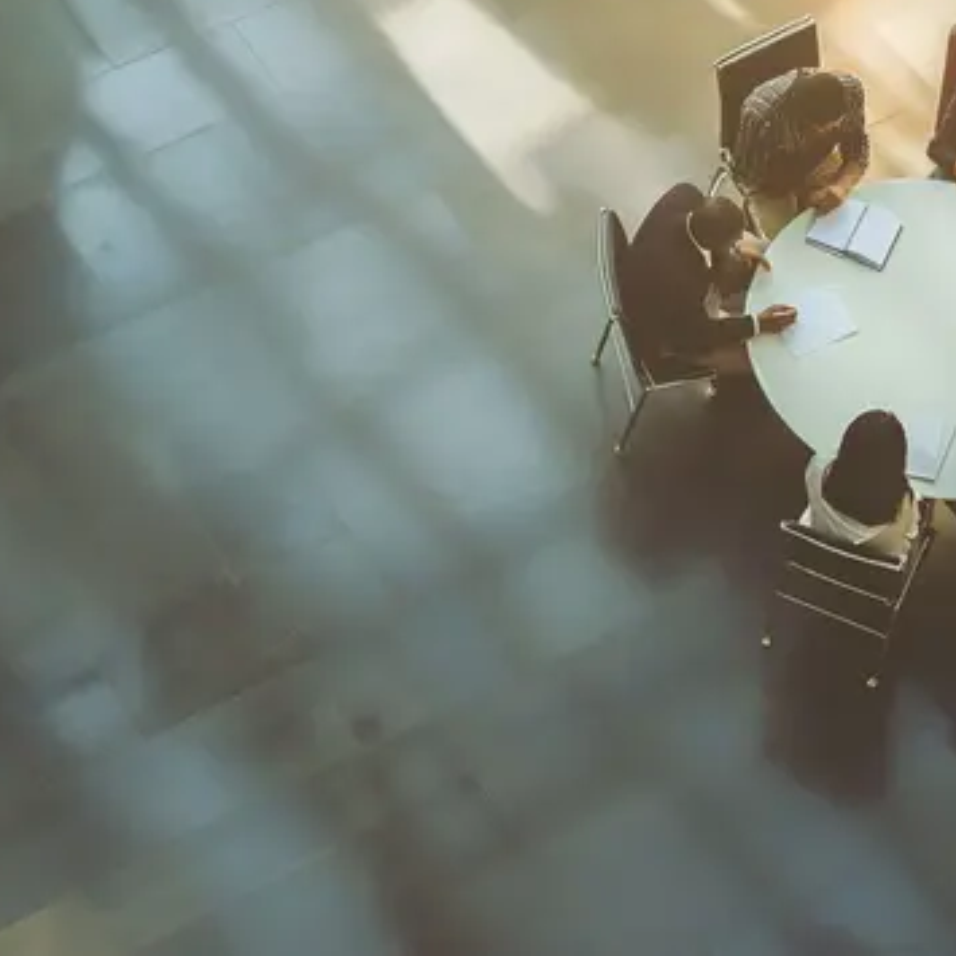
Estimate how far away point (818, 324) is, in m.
6.086
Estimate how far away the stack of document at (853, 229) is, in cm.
625.0
